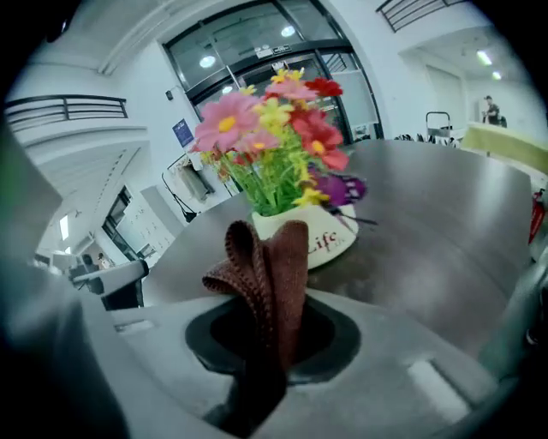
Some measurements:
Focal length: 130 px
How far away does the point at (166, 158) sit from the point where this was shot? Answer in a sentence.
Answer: From where the picture was taken, the point at (166, 158) is about 6.2 ft away.
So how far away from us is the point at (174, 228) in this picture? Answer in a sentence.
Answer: From the viewpoint of this photo, the point at (174, 228) is 7.9 ft away.
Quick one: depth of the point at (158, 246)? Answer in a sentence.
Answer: Judging by eye, the point at (158, 246) is 8.0 ft from the camera.
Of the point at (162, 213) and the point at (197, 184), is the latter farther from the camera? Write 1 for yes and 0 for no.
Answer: 0
